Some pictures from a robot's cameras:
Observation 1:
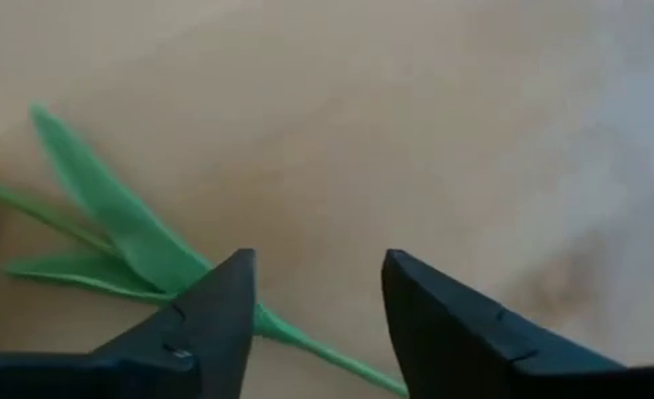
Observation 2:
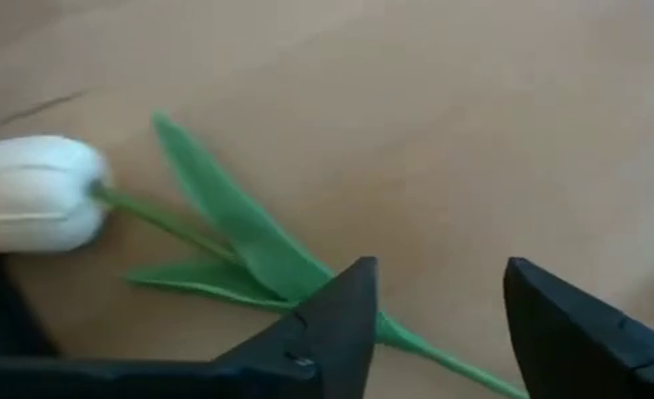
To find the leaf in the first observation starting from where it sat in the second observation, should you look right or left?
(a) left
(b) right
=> (a)
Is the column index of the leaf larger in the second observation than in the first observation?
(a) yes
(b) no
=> (a)
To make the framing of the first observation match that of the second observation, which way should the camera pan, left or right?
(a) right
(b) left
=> (b)
